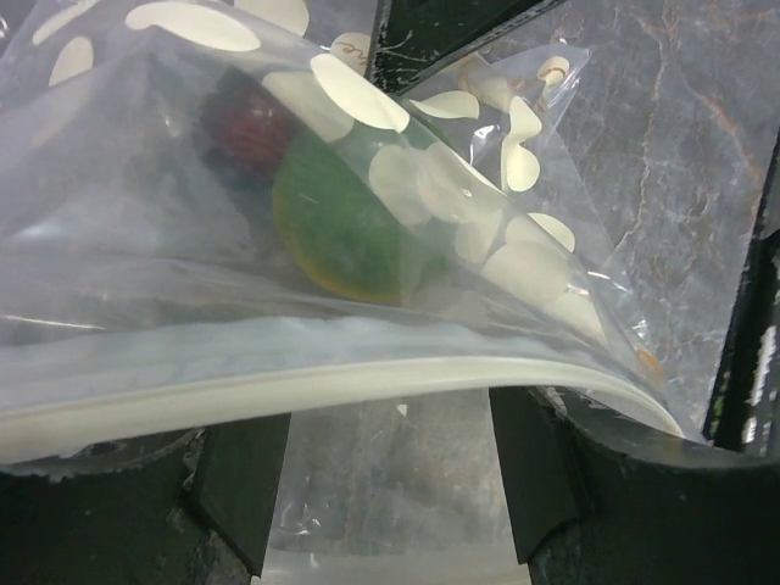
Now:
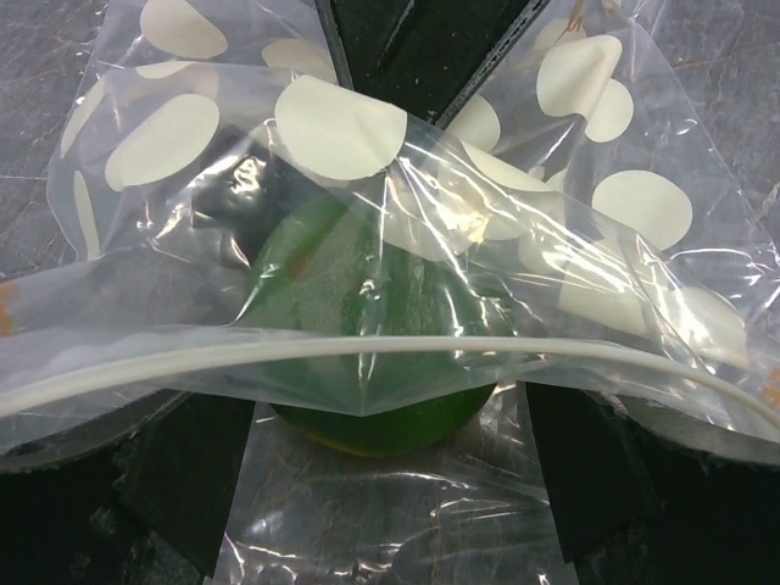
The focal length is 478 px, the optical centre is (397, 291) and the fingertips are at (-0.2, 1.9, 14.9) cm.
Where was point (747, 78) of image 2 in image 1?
[601, 174]
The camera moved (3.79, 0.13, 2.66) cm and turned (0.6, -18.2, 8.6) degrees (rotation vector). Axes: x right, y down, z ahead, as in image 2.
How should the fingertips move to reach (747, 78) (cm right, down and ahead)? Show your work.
In image 1: (601, 174)
Lens distortion: small
Without the rotation = (601, 174) rotated by (-0.6, 18.2, -8.6) degrees = (789, 106)
Disparity in x = 789 - 747 = 42 px
Pixels from centre = 789 - 397 = 392 px
Depth = (focal length * move right - pixels from centre * move ahead) / disparity = (478 * 3.79 - 392 * 2.66) / 42 = (1811.62 - 1042.72) / 42 = 768.9 / 42 = 18.3 cm
Right of the camera ~ 13.6 cm
Down from the camera ~ -8.3 cm
Offset = (right, down, depth) - fingertips = (13.6, -8.3, 18.3) - (-0.2, 1.9, 14.9) = (13.8, -10.2, 3.4) cm
Would the fingertips close on that exact spot? no
